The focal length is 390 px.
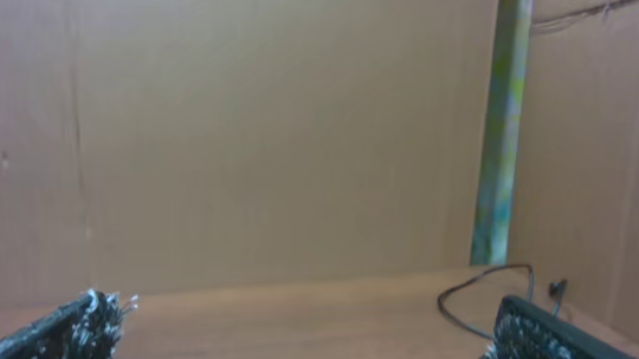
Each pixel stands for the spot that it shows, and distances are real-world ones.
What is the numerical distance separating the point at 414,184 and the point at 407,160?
4.8 centimetres

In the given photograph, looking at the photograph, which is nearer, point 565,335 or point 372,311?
point 565,335

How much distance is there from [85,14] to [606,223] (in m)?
0.797

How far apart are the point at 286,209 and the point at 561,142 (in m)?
0.458

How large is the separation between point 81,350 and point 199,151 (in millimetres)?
547

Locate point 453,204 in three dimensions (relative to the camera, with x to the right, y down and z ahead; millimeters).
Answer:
(250, 47, 722)

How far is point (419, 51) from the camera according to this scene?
65.1 centimetres

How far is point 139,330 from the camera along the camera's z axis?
52.2cm

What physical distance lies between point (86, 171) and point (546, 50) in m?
0.763

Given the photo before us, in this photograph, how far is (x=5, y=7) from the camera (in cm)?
50.6

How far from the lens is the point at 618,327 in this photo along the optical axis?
1.768 feet

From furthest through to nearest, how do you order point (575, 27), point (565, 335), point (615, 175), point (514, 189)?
point (514, 189), point (575, 27), point (615, 175), point (565, 335)

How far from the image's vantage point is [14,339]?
0.067m

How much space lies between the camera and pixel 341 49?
620mm

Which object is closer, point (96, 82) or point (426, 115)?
point (96, 82)

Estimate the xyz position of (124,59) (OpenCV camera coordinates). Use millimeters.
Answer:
(-286, -177, 552)

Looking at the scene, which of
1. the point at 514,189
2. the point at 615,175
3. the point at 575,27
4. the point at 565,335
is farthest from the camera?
the point at 514,189

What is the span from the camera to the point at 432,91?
2.200ft

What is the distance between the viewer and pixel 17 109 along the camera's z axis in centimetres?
53.1

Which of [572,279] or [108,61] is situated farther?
[572,279]

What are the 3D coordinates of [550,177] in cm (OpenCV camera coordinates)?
(38.5, -0.3, 64.4)

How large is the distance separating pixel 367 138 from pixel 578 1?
1.235ft

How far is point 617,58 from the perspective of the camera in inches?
20.72
